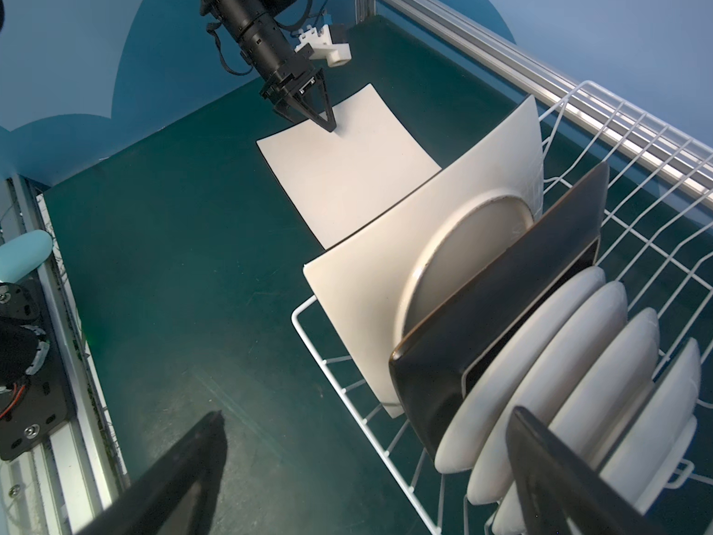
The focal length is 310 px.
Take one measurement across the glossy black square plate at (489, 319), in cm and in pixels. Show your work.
Physical size ≈ 20.3 cm
Edge pixels: (406, 414), (606, 167)
Size in pixels = sqrt((606 - 406)^2 + (414 - 167)^2) = 318 px
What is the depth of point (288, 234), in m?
0.444
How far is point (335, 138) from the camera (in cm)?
50.4
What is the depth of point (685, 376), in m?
0.184
